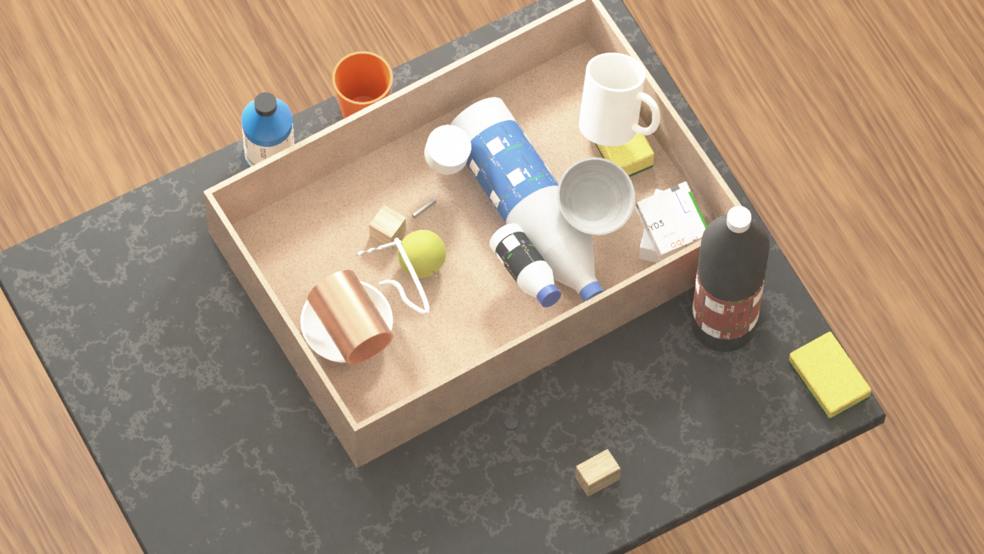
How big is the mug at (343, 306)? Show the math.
Physical size ≈ 12.3 cm
Edge pixels: (326, 278), (374, 355)
Size in the image = √((374 − 326)² + (355 − 278)²) = 91 px
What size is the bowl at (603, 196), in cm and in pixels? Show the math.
Physical size ≈ 10.2 cm
Edge pixels: (557, 196), (634, 196)
Size in the image = 634 − 557 = 77 px
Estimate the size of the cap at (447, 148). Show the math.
Physical size ≈ 6.6 cm
Edge pixels: (440, 172), (455, 126)
Size in the image = √((455 − 440)² + (172 − 126)²) = 48 px
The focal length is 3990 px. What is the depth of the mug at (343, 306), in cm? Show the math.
Distance from the camera = focal length × physical size / size in the image = 3990 × 12.3 / 91 = 539.3 cm
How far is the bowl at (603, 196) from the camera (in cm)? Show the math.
Distance from the camera = focal length × physical size / size in the image = 3990 × 10.2 / 77 = 528.5 cm
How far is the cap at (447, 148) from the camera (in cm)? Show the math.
Distance from the camera = focal length × physical size / size in the image = 3990 × 6.6 / 48 = 548.6 cm
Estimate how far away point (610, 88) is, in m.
5.332
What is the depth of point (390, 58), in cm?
638.4
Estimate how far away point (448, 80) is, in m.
5.356
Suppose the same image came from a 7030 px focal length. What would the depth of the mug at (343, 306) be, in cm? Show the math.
Distance from the camera = focal length × physical size / size in the image = 7030 × 12.3 / 91 = 950.2 cm
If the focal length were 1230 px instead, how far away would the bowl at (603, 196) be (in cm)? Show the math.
Distance from the camera = focal length × physical size / size in the image = 1230 × 10.2 / 77 = 162.9 cm
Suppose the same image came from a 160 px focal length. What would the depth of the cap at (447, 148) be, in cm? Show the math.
Distance from the camera = focal length × physical size / size in the image = 160 × 6.6 / 48 = 22.0 cm
